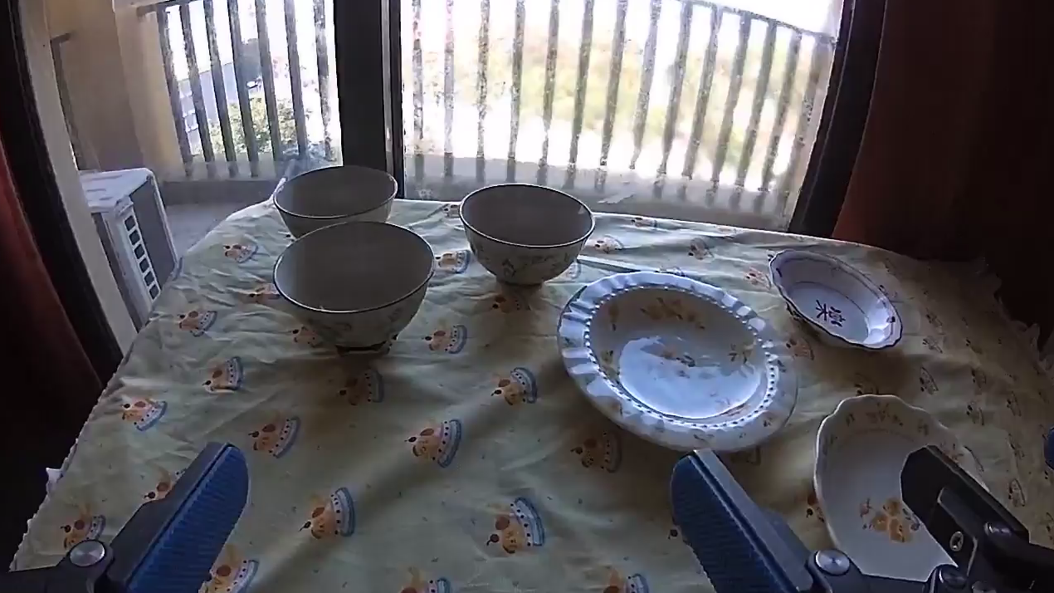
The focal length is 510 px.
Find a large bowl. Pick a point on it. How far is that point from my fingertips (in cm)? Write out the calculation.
Where the fingertips would meet: at (455, 433), depth ≈ 13.1 cm
Large bowl: at (337, 193), depth ≈ 54.7 cm
Ahead = object depth - fingertip depth = 54.7 - 13.1 = 41.6 cm
Right of the fingertips ≈ -13.2 cm
Down from the fingertips ≈ -15.2 cm
Total distance = √(ahead² + right² + down²) = √(41.6² + (-13.2)² + (-15.2)²) = 46.2 cm
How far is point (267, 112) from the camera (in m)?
2.166
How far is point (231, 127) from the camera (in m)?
2.224
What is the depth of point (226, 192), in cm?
230.2
